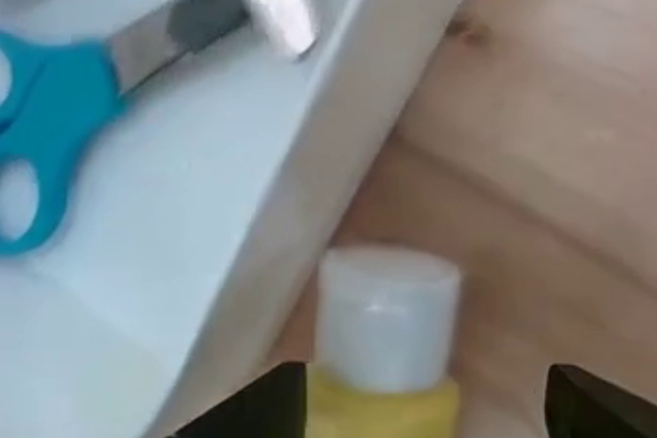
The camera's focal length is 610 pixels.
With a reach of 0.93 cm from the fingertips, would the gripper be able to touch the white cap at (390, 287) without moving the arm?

nope

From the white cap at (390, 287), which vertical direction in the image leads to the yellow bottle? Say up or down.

down

